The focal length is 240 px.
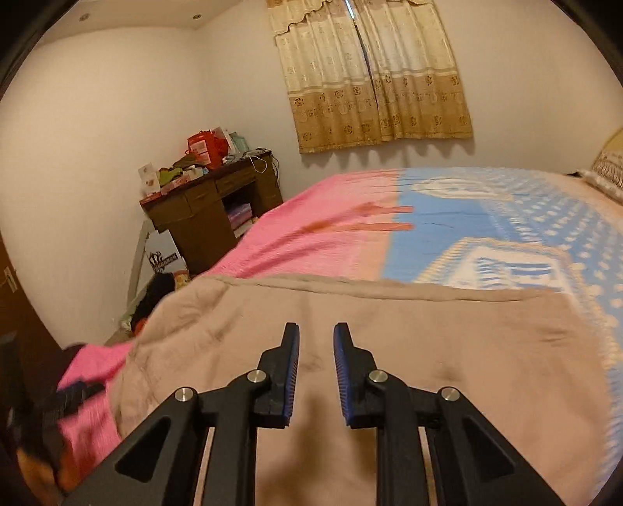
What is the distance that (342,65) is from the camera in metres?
1.364

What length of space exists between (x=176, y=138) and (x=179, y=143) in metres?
0.050

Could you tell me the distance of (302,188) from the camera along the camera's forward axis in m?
2.143

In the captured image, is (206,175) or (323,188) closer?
(323,188)

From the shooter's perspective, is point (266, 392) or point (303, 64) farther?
point (303, 64)

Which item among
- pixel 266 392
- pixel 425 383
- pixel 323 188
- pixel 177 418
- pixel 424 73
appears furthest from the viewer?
pixel 424 73

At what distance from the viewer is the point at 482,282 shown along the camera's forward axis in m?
0.282

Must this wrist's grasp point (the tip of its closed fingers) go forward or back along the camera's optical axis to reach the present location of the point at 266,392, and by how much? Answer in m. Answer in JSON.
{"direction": "back", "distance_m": 0.053}

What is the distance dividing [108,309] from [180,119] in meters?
1.685

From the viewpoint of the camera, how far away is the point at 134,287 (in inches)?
55.02

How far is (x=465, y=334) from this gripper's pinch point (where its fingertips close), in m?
0.179

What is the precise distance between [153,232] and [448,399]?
1.917 m

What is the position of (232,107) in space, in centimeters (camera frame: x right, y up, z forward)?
(-80.3, 157.3, 191.1)

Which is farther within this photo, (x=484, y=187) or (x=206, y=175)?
(x=206, y=175)

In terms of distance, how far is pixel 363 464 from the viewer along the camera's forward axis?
0.400 ft

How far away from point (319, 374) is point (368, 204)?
517mm

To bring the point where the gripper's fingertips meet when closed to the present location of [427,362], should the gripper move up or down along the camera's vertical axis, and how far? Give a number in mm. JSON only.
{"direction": "down", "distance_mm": 47}

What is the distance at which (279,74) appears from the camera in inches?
62.67

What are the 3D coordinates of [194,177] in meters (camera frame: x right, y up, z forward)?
(-0.813, 0.615, 1.435)

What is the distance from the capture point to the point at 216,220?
59.53 inches

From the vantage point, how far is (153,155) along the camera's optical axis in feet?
4.818

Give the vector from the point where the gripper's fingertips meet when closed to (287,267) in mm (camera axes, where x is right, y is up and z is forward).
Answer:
(-48, 35, 306)

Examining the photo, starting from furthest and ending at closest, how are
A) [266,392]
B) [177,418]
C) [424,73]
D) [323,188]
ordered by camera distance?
[424,73] > [323,188] > [266,392] > [177,418]

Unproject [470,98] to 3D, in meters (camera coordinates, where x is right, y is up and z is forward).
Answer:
(1.159, 1.243, 1.159)

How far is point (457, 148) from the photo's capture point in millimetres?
1433

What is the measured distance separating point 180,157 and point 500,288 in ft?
7.395

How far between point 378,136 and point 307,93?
681 millimetres
